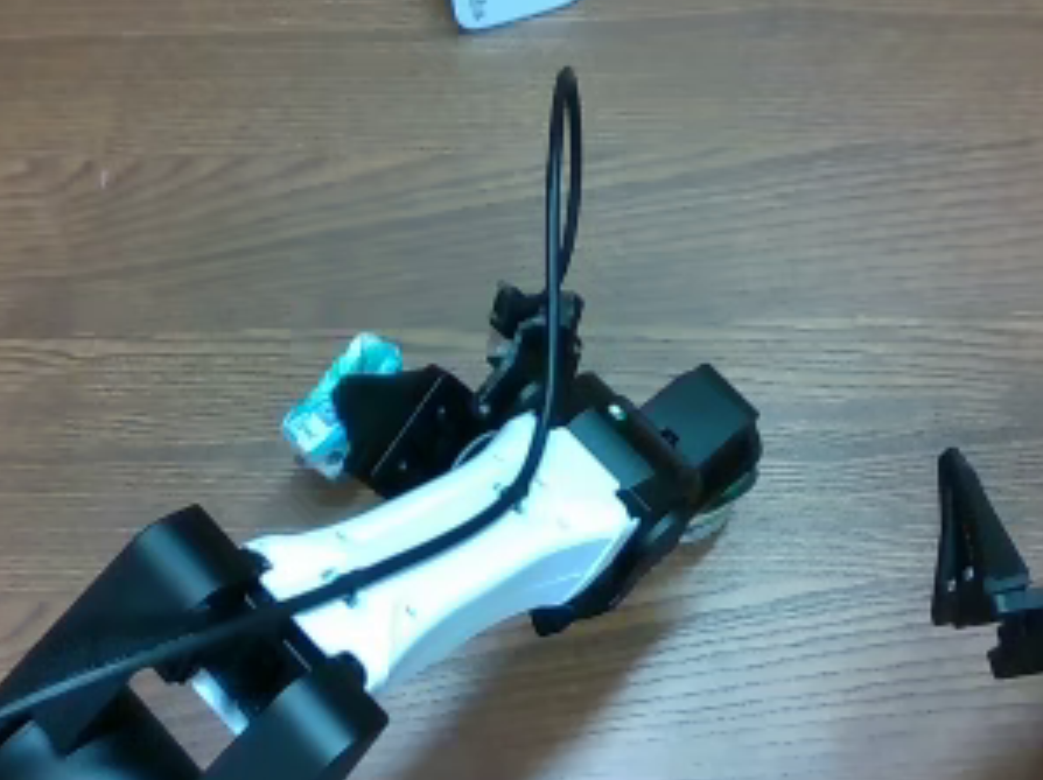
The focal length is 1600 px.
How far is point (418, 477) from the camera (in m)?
0.758
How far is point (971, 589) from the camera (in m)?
0.690
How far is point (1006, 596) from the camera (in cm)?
68.0
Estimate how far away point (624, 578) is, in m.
0.659
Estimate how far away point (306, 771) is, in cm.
44.6
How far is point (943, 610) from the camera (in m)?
0.725
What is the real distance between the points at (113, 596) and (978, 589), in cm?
38.4
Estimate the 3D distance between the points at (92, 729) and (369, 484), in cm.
27.4
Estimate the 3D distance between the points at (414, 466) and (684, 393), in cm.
13.4
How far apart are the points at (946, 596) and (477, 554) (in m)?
0.283
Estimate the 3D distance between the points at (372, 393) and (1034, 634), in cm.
34.1
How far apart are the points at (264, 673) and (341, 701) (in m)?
0.039
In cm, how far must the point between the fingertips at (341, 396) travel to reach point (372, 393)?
3.1
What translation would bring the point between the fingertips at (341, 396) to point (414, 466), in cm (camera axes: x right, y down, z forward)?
4.4, 3.2, -8.7
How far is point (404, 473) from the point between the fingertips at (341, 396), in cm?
10.4
